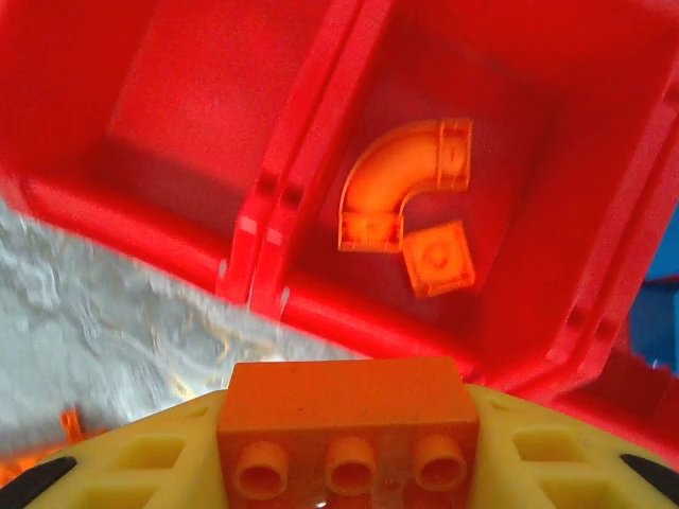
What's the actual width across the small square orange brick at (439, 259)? 3.2 centimeters
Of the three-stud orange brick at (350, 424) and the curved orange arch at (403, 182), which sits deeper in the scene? the curved orange arch
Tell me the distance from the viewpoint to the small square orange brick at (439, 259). 21.1 centimeters
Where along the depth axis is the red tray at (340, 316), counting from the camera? 18.1 centimeters
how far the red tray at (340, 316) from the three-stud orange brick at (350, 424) 10.8 centimeters
